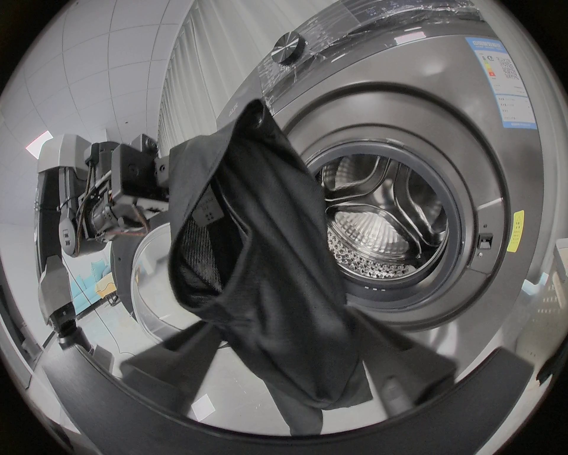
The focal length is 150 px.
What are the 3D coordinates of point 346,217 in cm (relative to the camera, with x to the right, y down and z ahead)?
(24.8, -4.0, 59.2)

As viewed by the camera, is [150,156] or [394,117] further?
[394,117]

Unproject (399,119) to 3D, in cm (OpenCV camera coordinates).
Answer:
(14.2, -13.4, 13.8)

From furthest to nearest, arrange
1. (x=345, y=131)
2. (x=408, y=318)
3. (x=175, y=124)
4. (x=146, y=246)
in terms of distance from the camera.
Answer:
(x=175, y=124) → (x=146, y=246) → (x=408, y=318) → (x=345, y=131)

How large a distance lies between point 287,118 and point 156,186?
22.6 centimetres

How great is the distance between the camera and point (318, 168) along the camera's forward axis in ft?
0.809

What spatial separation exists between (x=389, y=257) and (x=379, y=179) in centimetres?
28.5

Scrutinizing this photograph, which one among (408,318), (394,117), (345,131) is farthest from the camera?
(408,318)

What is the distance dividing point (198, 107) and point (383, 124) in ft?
5.349

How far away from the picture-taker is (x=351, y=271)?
15.25 inches

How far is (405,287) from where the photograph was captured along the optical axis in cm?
26.4

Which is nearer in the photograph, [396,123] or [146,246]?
[396,123]

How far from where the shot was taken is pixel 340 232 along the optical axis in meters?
0.614

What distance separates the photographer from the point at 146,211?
13.3cm

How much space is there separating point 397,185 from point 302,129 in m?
0.357

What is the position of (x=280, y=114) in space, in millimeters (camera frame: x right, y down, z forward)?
(-8, -199, 233)

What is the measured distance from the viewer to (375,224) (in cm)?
50.8

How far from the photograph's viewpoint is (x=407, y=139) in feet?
0.471

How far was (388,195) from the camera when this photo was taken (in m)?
0.430

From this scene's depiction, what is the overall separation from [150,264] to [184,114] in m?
1.959

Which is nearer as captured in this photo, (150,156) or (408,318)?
(150,156)

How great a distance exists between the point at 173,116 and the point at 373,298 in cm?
288.8

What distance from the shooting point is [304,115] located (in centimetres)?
21.3
